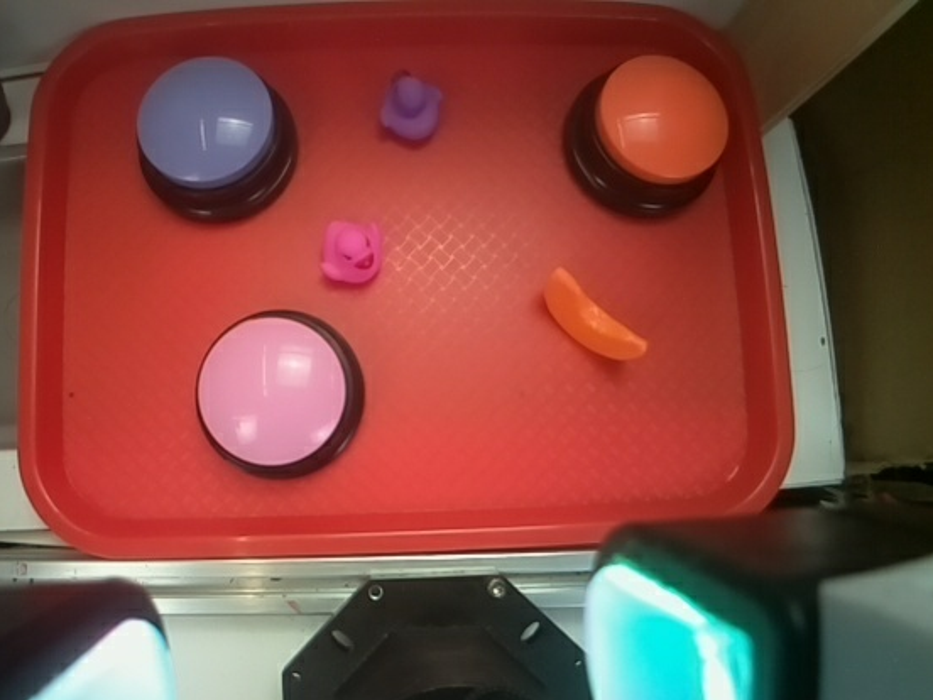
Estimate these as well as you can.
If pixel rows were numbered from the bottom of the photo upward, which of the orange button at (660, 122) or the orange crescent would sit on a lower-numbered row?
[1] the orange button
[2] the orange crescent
[2]
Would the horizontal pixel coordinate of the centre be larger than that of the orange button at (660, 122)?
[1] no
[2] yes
[1]
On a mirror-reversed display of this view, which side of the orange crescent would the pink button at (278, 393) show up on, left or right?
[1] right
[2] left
[1]
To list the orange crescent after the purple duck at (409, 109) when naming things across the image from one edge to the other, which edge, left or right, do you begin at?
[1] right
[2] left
[2]
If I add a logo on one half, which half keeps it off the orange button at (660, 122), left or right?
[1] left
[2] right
[1]
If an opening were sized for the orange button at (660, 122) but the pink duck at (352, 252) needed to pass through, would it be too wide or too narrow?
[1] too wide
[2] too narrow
[1]
